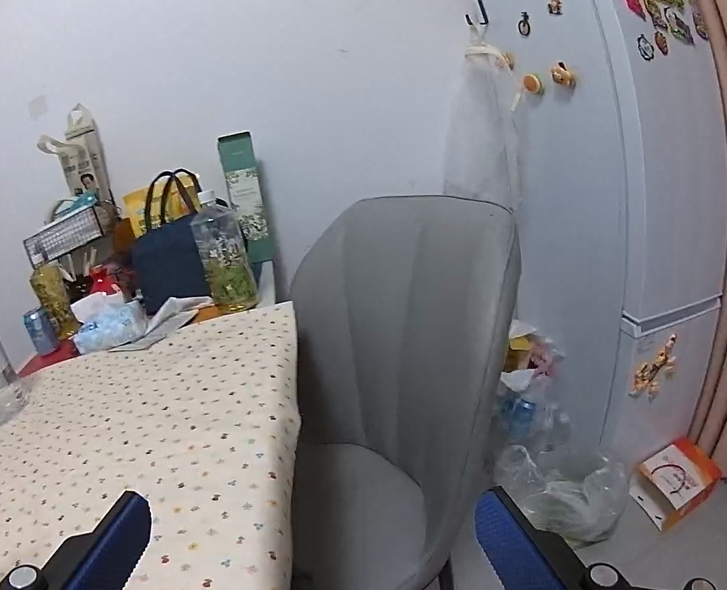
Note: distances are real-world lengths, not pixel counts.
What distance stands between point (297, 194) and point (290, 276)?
236 mm

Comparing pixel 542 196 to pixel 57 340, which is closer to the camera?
pixel 57 340

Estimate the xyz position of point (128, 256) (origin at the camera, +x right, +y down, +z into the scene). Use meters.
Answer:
(-0.625, -0.127, 0.980)

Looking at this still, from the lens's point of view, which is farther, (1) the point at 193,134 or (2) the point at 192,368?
(1) the point at 193,134

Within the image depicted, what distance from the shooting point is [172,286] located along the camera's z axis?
0.77 m

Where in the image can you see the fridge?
[625, 183]

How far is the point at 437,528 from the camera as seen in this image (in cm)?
50.0

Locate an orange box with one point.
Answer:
(679, 480)

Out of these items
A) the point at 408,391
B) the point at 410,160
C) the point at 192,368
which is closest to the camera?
the point at 192,368

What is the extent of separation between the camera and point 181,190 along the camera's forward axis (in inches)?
30.39

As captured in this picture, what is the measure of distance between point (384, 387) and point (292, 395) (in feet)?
0.85

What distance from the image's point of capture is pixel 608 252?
82.2 centimetres

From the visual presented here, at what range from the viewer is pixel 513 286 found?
46.1cm

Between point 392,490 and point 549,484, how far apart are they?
46.4 cm

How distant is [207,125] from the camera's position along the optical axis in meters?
1.00

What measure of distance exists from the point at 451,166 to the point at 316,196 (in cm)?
39.7

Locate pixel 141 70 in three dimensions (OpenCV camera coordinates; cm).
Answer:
(-57.5, -66.6, 90.4)

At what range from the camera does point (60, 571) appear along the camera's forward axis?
51mm

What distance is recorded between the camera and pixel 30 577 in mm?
44

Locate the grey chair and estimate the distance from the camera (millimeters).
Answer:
[404, 343], 657 millimeters
